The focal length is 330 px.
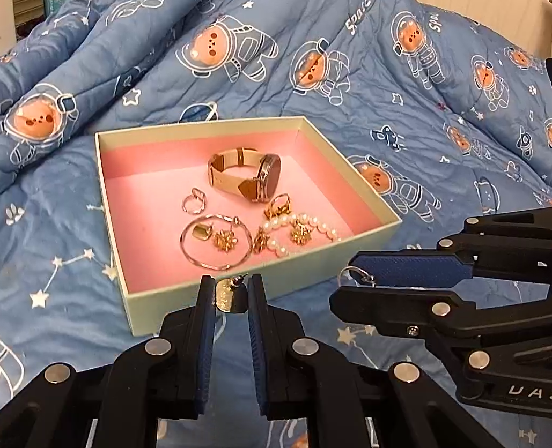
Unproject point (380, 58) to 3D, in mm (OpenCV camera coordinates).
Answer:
(169, -250, 446)

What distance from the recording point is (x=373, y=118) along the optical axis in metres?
0.439

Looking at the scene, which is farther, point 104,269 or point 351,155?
point 351,155

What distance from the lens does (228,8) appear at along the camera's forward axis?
1.092 ft

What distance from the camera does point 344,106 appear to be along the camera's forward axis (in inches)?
16.65

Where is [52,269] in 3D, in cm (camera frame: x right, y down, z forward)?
(-14.4, 3.3, 17.8)

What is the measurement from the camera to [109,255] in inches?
8.04

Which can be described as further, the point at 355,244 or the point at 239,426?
the point at 355,244

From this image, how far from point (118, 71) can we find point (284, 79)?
19.9 cm

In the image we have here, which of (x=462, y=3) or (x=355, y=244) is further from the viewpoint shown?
(x=462, y=3)

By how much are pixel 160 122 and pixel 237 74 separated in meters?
0.104

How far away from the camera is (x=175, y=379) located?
7.1cm

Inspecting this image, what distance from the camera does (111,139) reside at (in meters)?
0.228

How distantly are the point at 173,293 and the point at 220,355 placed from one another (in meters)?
0.055

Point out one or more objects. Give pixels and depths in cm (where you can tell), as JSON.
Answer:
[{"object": "small gold earring", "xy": [229, 296], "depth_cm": 11.8}, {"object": "pearl bracelet", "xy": [296, 232]}, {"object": "hoop", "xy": [215, 240]}, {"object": "pale green box", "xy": [295, 275], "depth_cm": 20.7}, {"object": "rose-gold watch", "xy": [250, 177]}]

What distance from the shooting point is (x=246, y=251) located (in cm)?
24.4

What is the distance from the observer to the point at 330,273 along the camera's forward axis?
23.7 centimetres

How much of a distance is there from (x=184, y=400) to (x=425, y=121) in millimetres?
523
